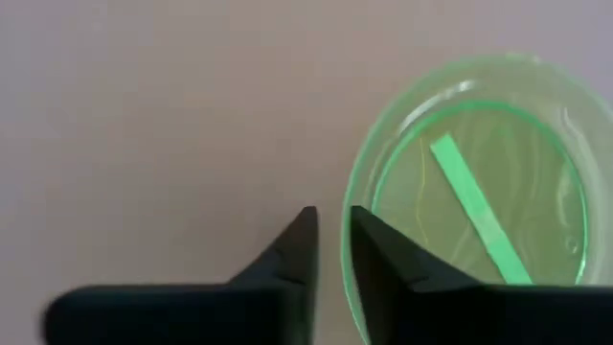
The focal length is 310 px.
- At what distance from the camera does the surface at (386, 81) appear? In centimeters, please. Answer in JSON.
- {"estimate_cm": 14.2}
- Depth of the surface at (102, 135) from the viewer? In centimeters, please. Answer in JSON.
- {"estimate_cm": 11.7}
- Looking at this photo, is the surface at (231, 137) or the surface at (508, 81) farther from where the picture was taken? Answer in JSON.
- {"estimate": "surface at (508, 81)"}
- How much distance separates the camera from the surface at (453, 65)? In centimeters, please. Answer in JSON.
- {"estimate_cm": 14.9}
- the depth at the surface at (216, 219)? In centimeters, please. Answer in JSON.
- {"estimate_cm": 12.5}
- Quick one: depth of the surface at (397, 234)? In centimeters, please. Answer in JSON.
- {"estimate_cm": 8.2}
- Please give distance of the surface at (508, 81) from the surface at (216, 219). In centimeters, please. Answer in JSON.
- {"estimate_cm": 15.4}
